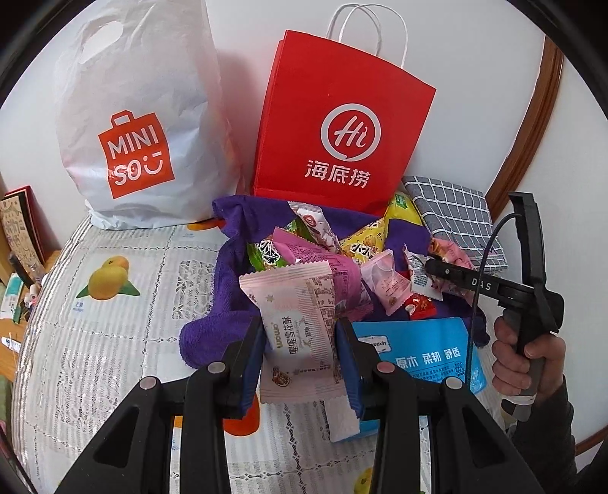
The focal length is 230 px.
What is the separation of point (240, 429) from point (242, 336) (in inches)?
3.03

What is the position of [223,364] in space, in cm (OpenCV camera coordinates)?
(-2.7, 3.6, 7.5)

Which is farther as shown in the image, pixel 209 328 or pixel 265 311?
pixel 209 328

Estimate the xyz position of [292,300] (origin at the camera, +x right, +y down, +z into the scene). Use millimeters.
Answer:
(-4, 18, 115)

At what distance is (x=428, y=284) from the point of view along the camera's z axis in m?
0.267

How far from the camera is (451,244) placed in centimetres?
23.8

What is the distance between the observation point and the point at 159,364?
0.528ft

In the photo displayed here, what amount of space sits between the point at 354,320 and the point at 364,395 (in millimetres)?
164

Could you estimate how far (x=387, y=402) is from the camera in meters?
0.058

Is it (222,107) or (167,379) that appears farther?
(222,107)

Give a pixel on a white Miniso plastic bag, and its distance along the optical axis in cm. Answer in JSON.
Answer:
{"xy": [133, 113], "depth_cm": 15.8}

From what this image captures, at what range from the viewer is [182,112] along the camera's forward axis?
0.589 ft

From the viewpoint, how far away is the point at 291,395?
10.4 cm

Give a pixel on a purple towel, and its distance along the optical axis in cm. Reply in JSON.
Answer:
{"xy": [228, 304], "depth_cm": 18.5}

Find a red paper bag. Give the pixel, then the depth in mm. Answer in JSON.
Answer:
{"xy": [342, 133], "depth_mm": 268}

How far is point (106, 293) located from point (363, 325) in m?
0.260

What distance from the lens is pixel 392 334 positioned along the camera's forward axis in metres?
0.172

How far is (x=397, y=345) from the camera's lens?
0.164m

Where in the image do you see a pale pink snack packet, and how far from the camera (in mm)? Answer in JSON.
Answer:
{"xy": [300, 323], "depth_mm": 110}

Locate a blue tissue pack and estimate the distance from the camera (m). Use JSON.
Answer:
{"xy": [418, 353], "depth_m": 0.161}

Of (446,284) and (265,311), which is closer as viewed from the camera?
(265,311)

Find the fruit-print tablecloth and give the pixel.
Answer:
[94, 284]

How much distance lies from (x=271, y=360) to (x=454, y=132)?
0.579 meters
